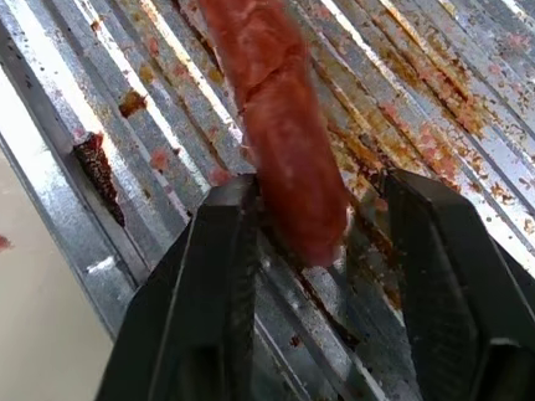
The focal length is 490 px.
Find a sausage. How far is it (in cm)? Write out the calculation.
Position in the image: (263, 54)
Endpoints: (229, 84), (308, 56)
Apparent size = √((308 - 229)² + (84 - 56)²) = 84 px
Physical size ≈ 1.7 cm
Depth = focal length × physical size / apparent size = 490 × 1.7 / 84 = 9.9 cm
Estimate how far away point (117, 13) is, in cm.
11.4
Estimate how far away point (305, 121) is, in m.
0.095
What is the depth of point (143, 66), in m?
0.110
